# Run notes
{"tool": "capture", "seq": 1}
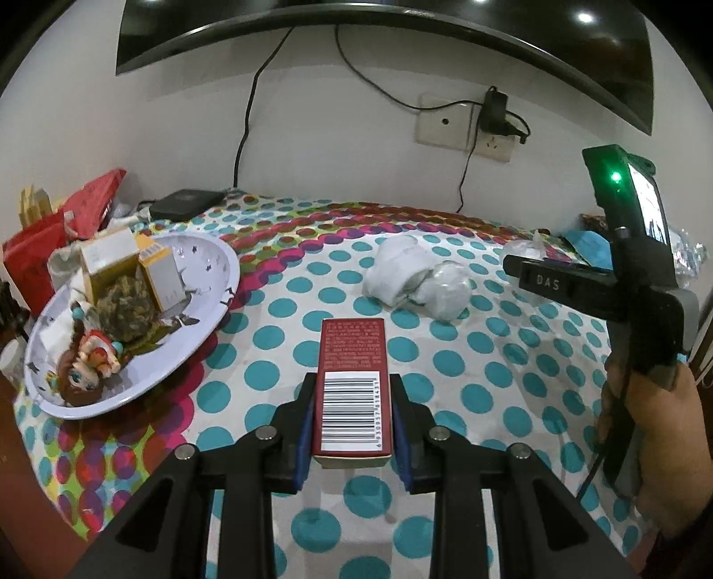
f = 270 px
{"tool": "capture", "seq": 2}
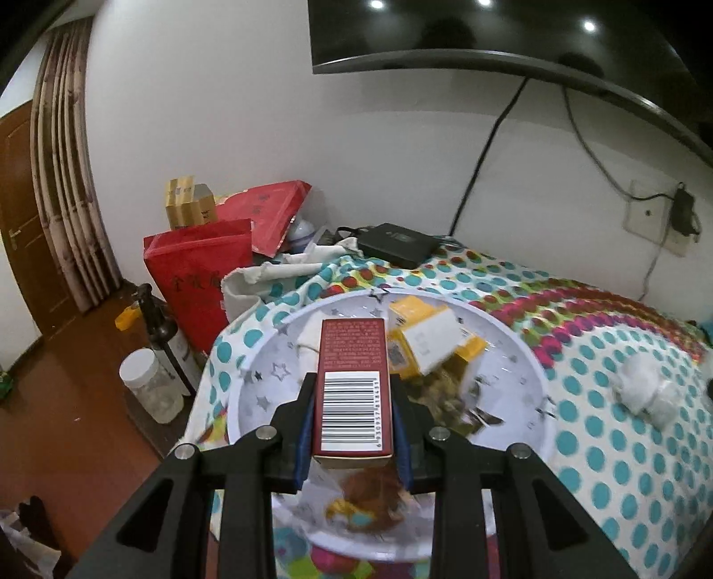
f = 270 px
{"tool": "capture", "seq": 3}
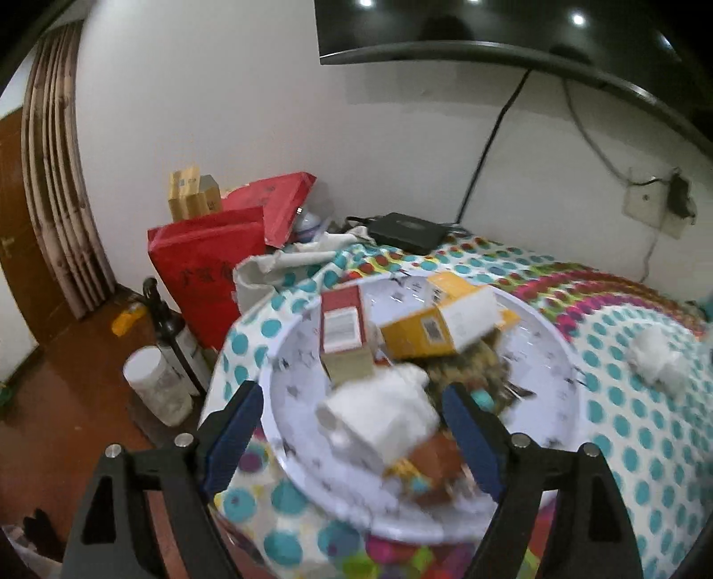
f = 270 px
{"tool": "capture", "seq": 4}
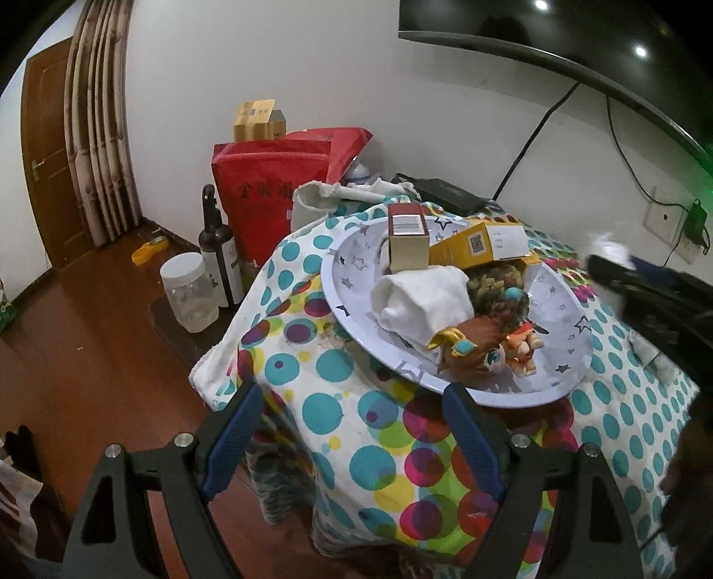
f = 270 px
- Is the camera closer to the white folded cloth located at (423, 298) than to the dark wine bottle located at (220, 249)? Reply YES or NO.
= YES
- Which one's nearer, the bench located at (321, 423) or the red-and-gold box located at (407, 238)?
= bench
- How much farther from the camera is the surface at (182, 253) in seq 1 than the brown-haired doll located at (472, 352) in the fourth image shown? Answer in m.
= 0.135
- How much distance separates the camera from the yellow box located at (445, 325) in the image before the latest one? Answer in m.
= 0.152
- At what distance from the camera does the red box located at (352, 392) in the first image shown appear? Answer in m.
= 0.100
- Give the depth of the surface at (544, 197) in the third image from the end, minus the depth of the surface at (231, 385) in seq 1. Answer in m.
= 0.162
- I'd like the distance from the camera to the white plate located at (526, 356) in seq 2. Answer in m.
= 0.204
